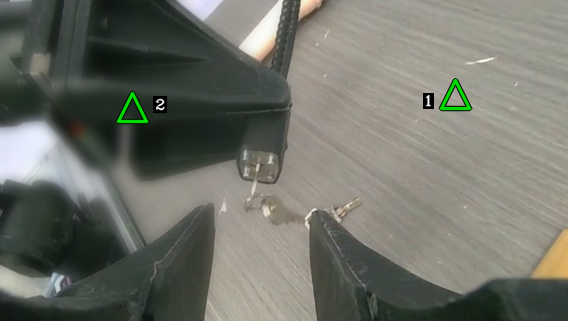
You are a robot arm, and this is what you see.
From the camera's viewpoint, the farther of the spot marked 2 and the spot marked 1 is the spot marked 1.
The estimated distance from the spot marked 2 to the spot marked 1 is 32 cm.
